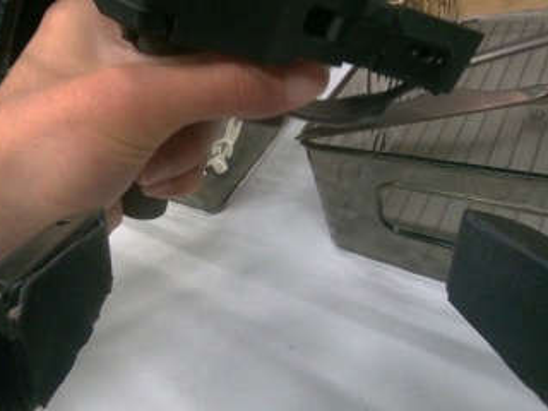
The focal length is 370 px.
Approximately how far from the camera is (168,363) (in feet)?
0.642

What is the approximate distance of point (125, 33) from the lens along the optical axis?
9.6cm

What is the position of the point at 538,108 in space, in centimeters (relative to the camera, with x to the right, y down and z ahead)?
(16.1, -5.9, 24.2)

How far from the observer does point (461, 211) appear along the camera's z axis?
145 millimetres

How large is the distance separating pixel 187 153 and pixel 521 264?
0.101 metres

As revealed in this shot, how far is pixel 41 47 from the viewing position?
3.89 inches

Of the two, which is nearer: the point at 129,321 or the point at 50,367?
the point at 50,367

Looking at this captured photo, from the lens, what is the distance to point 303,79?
10.5cm

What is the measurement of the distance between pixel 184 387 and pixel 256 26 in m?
0.171

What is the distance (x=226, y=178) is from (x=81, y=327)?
19.0 cm

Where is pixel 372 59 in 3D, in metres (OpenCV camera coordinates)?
(0.028, -0.042, 0.110)

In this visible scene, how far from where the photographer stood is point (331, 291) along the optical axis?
19.9cm

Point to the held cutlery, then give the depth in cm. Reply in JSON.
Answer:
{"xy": [480, 96], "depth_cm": 16.2}

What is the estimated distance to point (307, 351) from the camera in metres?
0.181

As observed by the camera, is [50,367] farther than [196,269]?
No

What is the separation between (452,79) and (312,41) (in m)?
0.068

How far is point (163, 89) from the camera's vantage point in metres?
0.093

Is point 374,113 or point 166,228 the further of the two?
point 166,228
